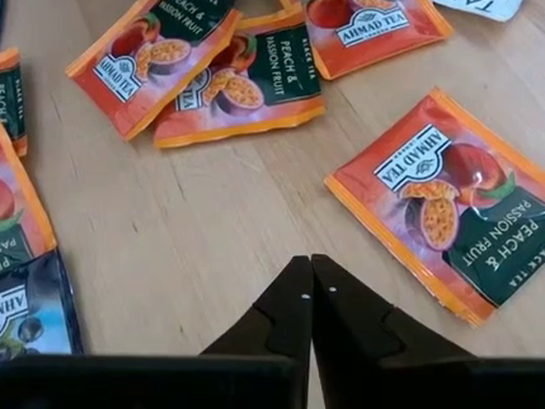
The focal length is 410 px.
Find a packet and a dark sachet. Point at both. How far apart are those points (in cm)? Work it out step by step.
Packet: pixel (464, 208), depth: about 15.2 cm
Dark sachet: pixel (4, 321), depth: about 15.7 cm
Difference in the image plane: about 18.0 cm
Depth difference = 15.7 - 15.2 = 0.5 cm
Distance = sqrt(difference in the image plane^2 + depth difference^2) = sqrt(18.0^2 + 0.5^2) = 18.0 cm
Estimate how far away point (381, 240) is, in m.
0.153
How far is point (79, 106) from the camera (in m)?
0.200
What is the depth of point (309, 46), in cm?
19.1
